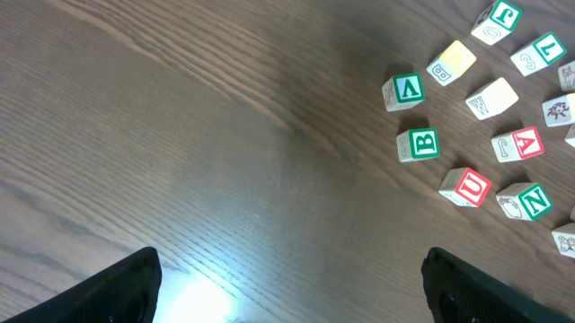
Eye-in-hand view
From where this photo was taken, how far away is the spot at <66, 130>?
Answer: It's 307 millimeters away.
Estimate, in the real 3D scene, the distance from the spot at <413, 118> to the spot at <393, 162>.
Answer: ~56 millimeters
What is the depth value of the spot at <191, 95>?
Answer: That's 318 millimeters.
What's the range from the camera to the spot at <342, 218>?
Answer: 313 millimeters.
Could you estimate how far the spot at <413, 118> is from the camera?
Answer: It's 329 millimeters away.
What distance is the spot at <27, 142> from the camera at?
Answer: Depth: 303 millimeters.
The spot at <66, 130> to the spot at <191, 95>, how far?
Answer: Approximately 136 millimeters.
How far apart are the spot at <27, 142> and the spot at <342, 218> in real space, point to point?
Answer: 342 millimeters
